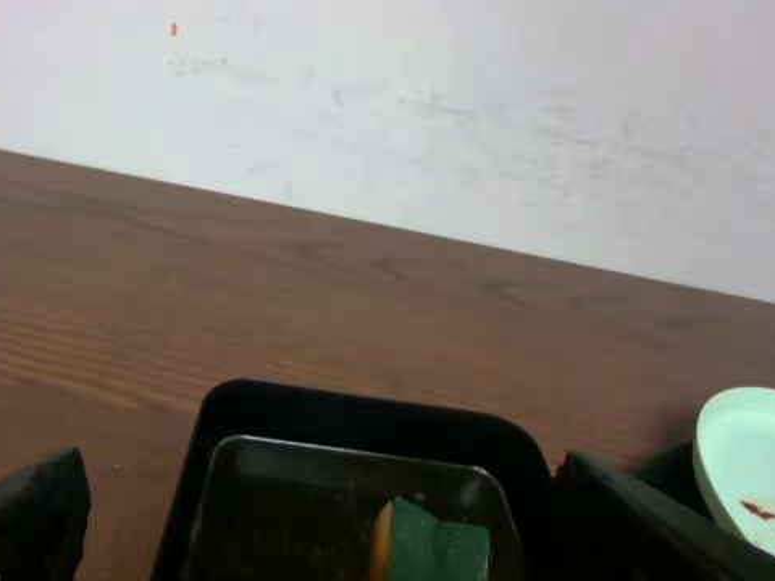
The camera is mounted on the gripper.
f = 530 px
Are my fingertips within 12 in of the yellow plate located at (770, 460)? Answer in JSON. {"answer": false}
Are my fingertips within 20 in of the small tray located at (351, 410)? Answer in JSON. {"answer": true}
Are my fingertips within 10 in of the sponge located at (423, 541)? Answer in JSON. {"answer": true}
